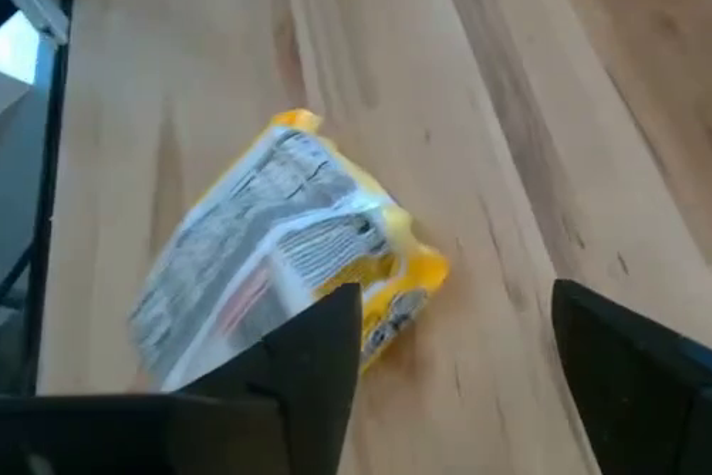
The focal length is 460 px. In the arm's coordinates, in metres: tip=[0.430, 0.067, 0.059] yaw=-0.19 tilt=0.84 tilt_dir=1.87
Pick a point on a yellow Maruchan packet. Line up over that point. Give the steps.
Yellow Maruchan packet: at (293, 229)
Going straight down, the gripper lands at: (532, 329)
Error right in the picture ~ -0.082 m
Error up in the picture ~ 0.040 m
Picture right, in the arm's axes = (cos(yaw), sin(yaw)) = (cos(-0.19), sin(-0.19)) = (0.982, -0.189)
Picture up, in the arm's axes = (-sin(yaw), cos(yaw)) = (0.189, 0.982)
Move = error right * picture right + error up * picture up = -0.082 * (0.982, -0.189) + 0.040 * (0.189, 0.982) = (-0.073, 0.055) m
Target = tip + move = (0.430, 0.067) + (-0.073, 0.055) = (0.357, 0.122) m
Distance to move = sqrt((-0.073)**2 + 0.055**2) = 0.091 m
Lined up to begin with (within 0.02 m)? 0.091 >= 0.02, so no
